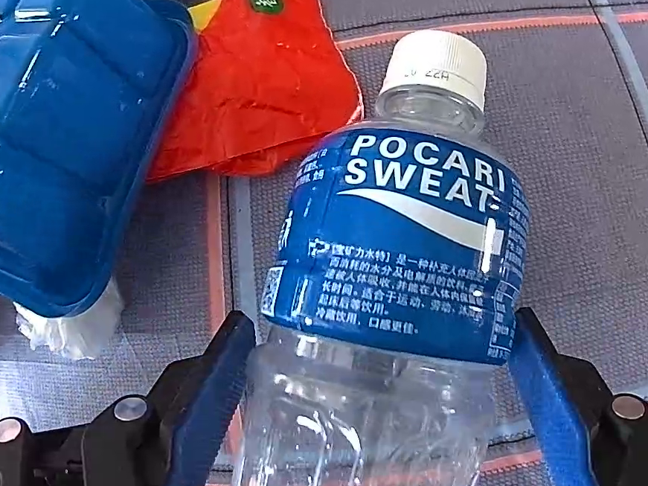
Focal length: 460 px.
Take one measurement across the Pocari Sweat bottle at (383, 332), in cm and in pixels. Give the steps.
Actual size ≈ 5.7 cm
Edges: (261, 307), (506, 358)
Size in the image = √((506 − 261)² + (358 − 307)²) = 250 px
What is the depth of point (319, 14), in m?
0.168
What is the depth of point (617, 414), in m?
0.069
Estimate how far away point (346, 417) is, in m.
0.087
